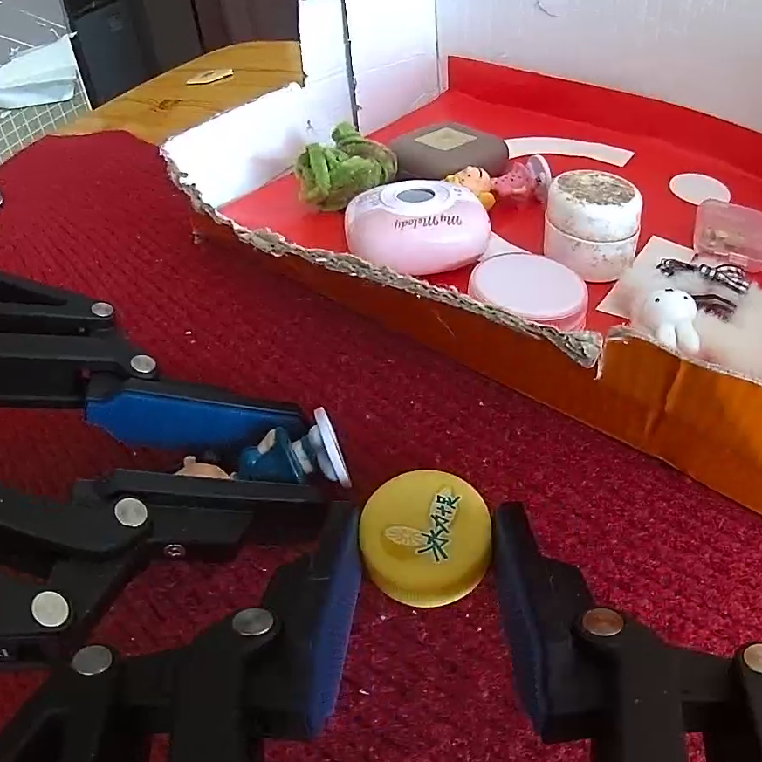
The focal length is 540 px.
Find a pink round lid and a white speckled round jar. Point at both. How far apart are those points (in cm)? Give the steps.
Pink round lid: at (531, 287), depth ≈ 16.4 cm
White speckled round jar: at (593, 209), depth ≈ 16.8 cm
Gap in the image plane ≈ 3.7 cm
Depth gap = 16.8 - 16.4 = 0.4 cm
Total distance = sqrt(gap in the image plane^2 + depth gap^2) = sqrt(3.7^2 + 0.4^2) = 3.7 cm
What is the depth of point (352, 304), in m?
0.179
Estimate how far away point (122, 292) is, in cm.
21.1
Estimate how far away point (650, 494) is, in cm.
13.3
